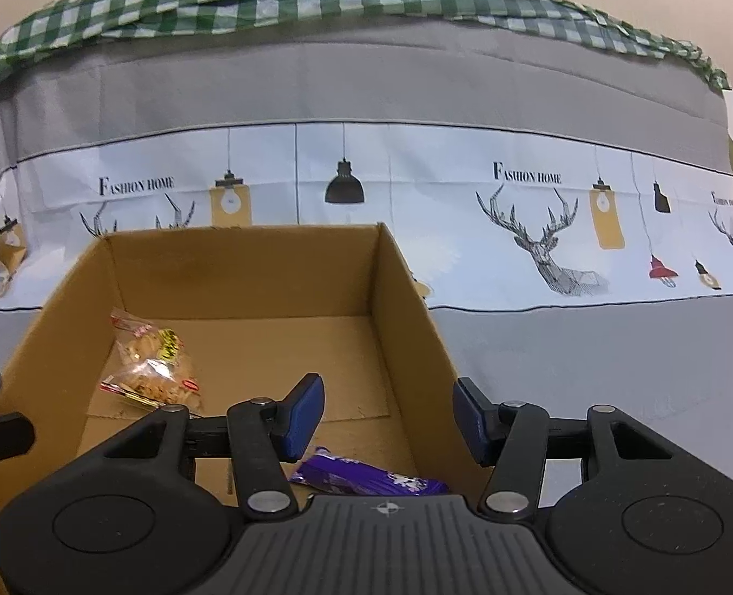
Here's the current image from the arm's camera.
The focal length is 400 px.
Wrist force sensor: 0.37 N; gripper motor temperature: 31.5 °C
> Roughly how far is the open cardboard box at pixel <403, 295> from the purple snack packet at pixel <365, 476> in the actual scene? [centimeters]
14.1 centimeters
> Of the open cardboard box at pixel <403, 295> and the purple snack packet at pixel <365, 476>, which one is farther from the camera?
the open cardboard box
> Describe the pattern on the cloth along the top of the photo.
The cloth has a green and white checked pattern.
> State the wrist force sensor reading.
The wrist force sensor reads 0.37 N.
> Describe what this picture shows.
A two-armed black gripper is in front of an open cardboard box holding a clear bag of snacks and a purple packet, with a decorated grey and white backdrop behind it.
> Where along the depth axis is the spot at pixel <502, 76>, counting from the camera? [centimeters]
55.6 centimeters
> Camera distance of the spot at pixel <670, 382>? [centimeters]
37.6 centimeters
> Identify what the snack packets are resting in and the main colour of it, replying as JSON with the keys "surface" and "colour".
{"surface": "cardboard box", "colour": "brown"}
